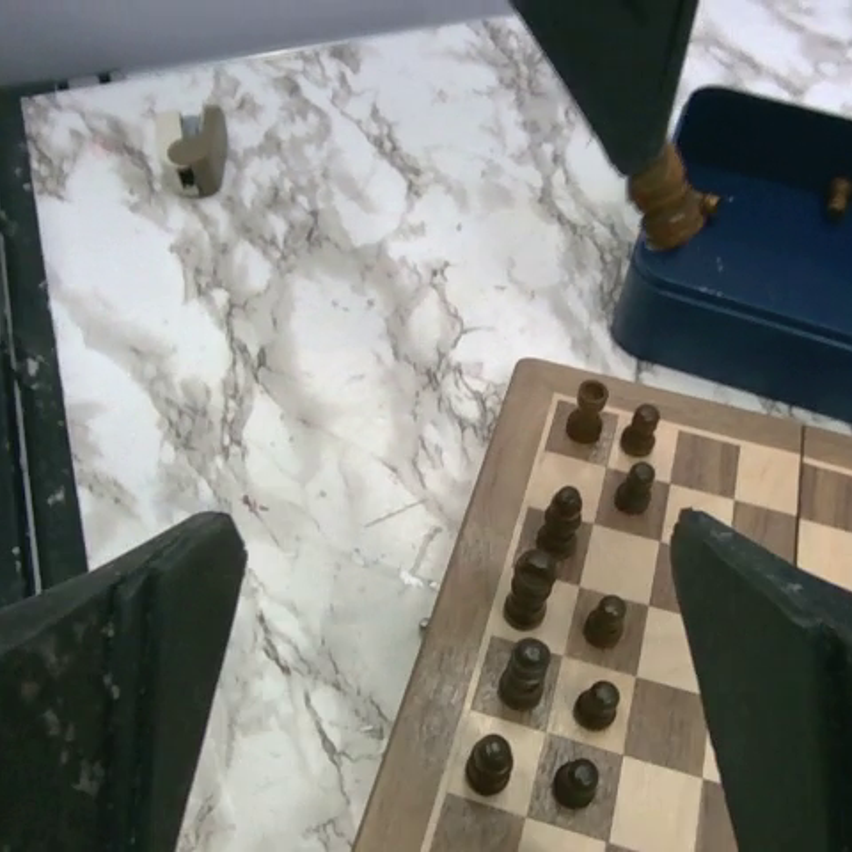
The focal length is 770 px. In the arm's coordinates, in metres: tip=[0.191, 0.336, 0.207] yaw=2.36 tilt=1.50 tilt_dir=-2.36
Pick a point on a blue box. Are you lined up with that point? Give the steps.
Blue box: at (828, 283)
Where the gripper would land if lowered straight down: (440, 746)
Offset right in the picture ≈ 0.229 m
Offset up in the picture ≈ 0.271 m
Picture right, in the arm's axes = (cos(yaw), sin(yaw)) = (cos(2.36), sin(2.36)) = (-0.710, 0.704)
Picture up, in the arm's axes = (-sin(yaw), cos(yaw)) = (-0.704, -0.710)
Move = offset right × picture right + offset up × picture up = 0.229 × (-0.710, 0.704) + 0.271 × (-0.704, -0.710) = (-0.353, -0.031) m
Goal = tip + move = (0.191, 0.336) + (-0.353, -0.031) = (-0.162, 0.305) m
Distance to move = √((-0.353)² + (-0.031)²) = 0.354 m
Lined up (within 0.02 m)? 0.354 ≥ 0.02, so no
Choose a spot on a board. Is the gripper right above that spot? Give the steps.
Board: at (828, 496)
Where the gripper would land if lowered straight down: (440, 746)
Offset right in the picture ≈ 0.176 m
Offset up in the picture ≈ 0.110 m
Picture right, in the arm's axes = (cos(yaw), sin(yaw)) = (cos(2.36), sin(2.36)) = (-0.710, 0.704)
Picture up, in the arm's axes = (-sin(yaw), cos(yaw)) = (-0.704, -0.710)
Move = offset right × picture right + offset up × picture up = 0.176 × (-0.710, 0.704) + 0.110 × (-0.704, -0.710) = (-0.202, 0.046) m
Goal = tip + move = (0.191, 0.336) + (-0.202, 0.046) = (-0.011, 0.382) m
Distance to move = √((-0.202)² + 0.046²) = 0.207 m
Lined up (within 0.02 m)? 0.207 ≥ 0.02, so no
